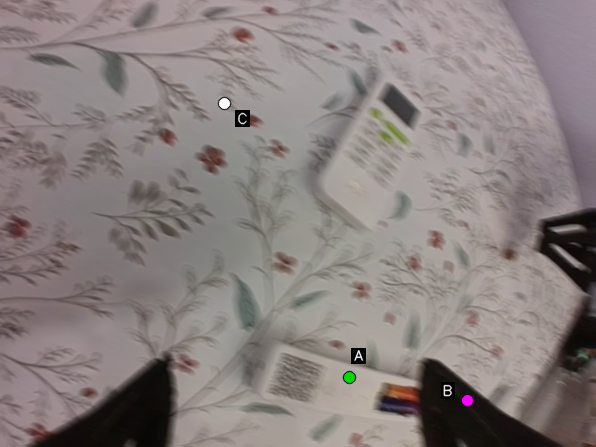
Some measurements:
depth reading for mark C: 0.20 meters
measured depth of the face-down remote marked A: 0.19 meters
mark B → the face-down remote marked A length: 0.13 meters
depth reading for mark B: 0.06 meters
